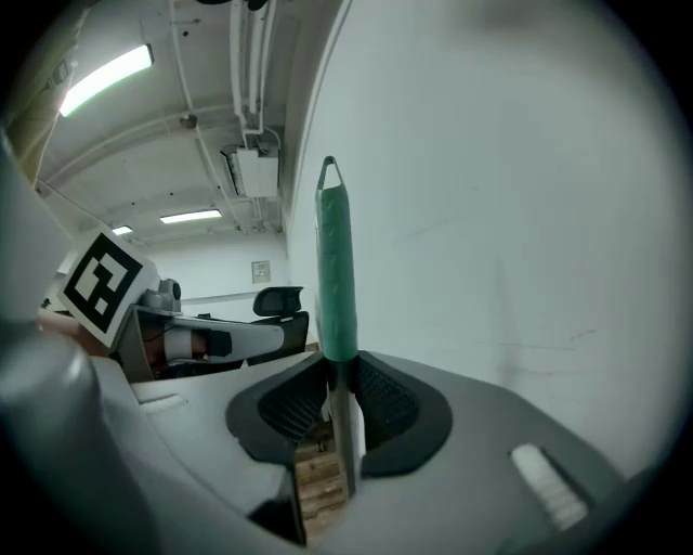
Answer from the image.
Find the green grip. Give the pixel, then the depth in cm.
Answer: (x=337, y=272), 8.9cm
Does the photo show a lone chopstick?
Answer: nope
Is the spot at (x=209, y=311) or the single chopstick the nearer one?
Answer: I don't see a single chopstick.
